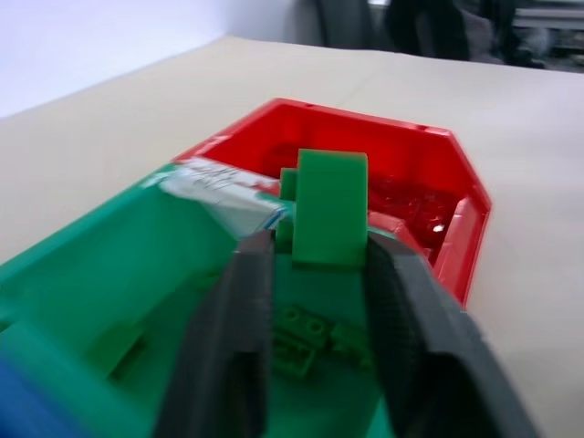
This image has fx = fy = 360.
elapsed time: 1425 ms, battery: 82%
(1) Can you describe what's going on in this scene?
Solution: A gripper with two dark fingers is holding up a green toy block above a green bin that has more green blocks in it. A red bin with red pieces sits just behind, and both bins rest on a pale tabletop. Some dark, blurry objects are in the background.
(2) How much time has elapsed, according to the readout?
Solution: The elapsed time is 1425 ms.
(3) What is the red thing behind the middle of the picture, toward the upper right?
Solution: It is a red open-topped bin with some red pieces inside.
(4) Tell me the distance from the camera to the green block at (x=329, y=209). In cm, please. Answer in JSON.
Solution: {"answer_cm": 9.4}
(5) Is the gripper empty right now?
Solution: No, it is holding something between its fingers.
